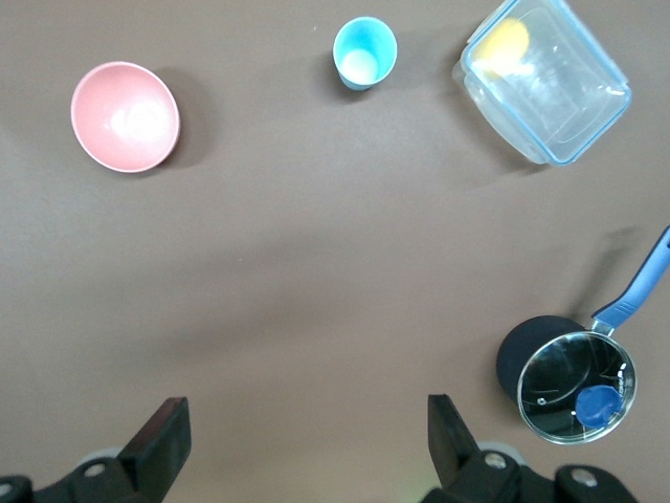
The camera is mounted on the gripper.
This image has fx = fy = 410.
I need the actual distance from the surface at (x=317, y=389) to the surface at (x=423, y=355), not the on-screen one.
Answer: 6.9 in
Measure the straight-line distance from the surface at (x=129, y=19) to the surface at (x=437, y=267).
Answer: 21.7 in
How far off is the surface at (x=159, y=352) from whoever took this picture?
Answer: 24.6 in
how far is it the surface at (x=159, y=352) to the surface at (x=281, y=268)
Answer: 9.1 in
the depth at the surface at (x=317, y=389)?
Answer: 25.3 in
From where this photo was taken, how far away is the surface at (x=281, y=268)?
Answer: 23.9 in
